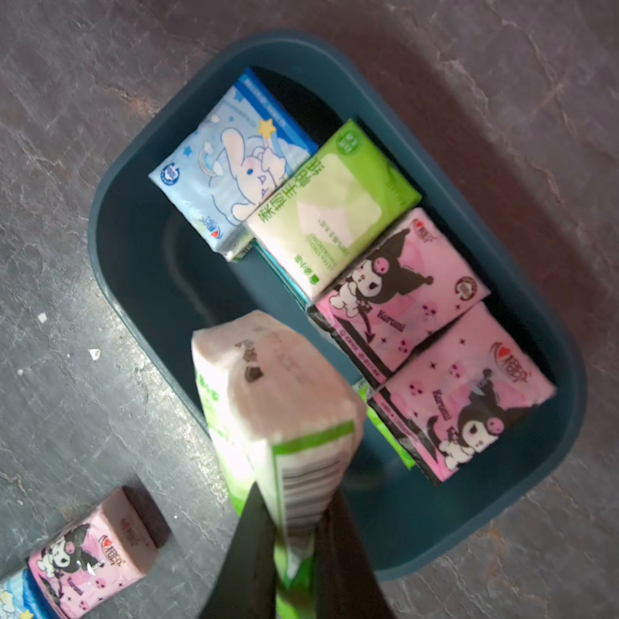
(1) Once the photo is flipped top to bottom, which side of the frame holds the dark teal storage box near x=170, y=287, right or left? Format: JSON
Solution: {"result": "left"}
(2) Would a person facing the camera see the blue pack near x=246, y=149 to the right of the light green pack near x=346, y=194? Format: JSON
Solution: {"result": "yes"}
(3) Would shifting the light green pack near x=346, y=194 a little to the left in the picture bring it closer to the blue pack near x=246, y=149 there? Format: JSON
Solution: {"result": "yes"}
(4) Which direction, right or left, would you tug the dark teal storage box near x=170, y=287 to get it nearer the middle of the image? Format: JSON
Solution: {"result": "right"}
